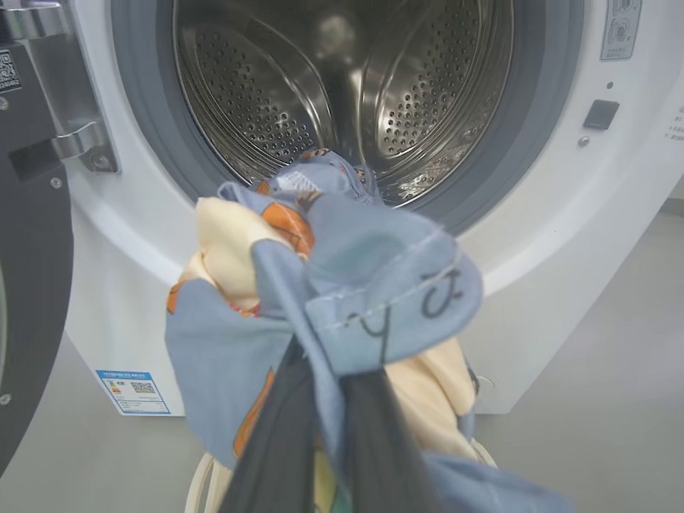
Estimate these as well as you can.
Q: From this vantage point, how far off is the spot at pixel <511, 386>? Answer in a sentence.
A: In camera coordinates, the spot at pixel <511, 386> has a depth of 46.7 cm.
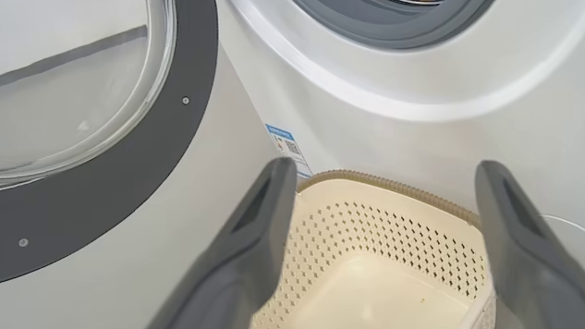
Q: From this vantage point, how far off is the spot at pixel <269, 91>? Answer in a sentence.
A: In camera coordinates, the spot at pixel <269, 91> has a depth of 63.4 cm.
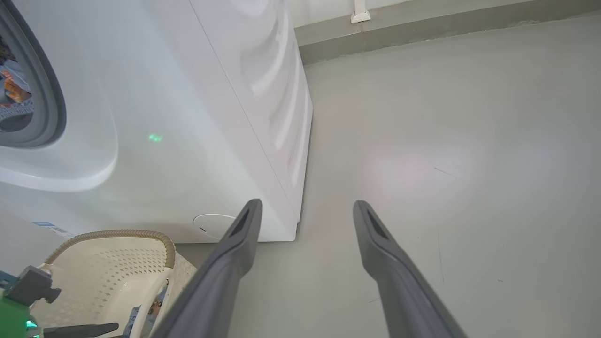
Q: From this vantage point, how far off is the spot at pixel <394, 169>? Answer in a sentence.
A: In camera coordinates, the spot at pixel <394, 169> has a depth of 44.9 cm.
